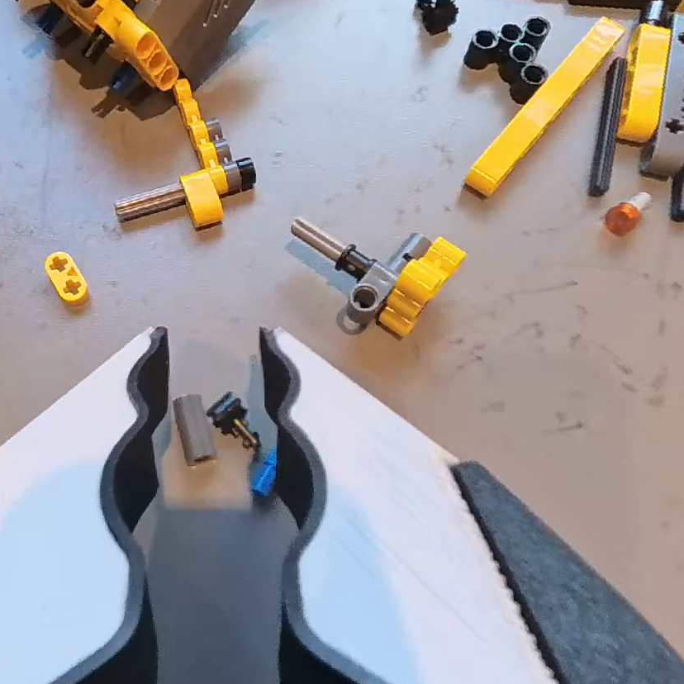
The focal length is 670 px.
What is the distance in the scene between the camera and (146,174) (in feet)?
0.615

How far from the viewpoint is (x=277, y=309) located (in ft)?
0.578

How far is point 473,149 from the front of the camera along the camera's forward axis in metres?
0.206

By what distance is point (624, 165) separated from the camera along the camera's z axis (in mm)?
210

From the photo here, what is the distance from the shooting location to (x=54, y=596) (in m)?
0.068

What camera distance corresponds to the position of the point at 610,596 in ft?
0.266

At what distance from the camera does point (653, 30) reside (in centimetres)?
22.2
